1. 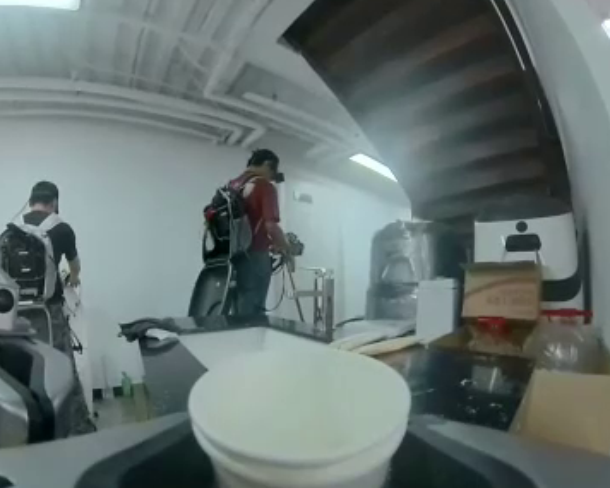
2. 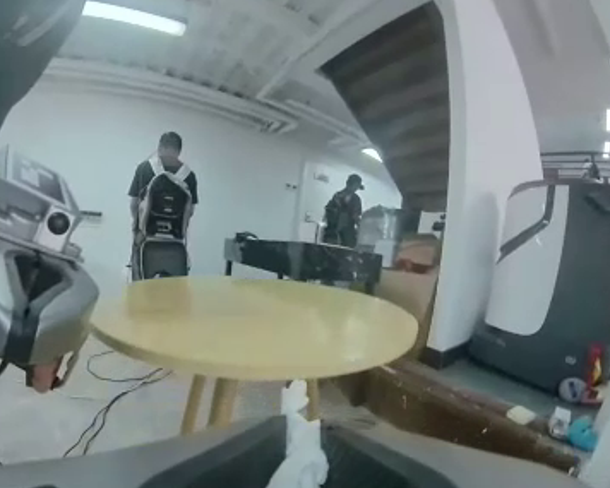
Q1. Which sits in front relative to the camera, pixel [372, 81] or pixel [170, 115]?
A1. Pixel [372, 81] is nearer.

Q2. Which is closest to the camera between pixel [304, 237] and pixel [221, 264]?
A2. That would be pixel [304, 237].

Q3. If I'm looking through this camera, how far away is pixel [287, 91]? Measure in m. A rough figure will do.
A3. It's about 2.9 metres away.

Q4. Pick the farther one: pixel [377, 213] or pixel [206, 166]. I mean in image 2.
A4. That would be pixel [206, 166].

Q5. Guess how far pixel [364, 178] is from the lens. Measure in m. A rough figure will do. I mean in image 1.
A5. Estimated at 4.2 metres.

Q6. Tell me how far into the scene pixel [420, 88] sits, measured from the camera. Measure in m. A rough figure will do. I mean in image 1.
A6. 1.7 metres or so.

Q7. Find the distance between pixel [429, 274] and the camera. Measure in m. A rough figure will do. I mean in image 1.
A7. 1.5 metres from the camera.

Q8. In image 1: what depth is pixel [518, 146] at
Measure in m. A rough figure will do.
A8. 1.6 metres from the camera.

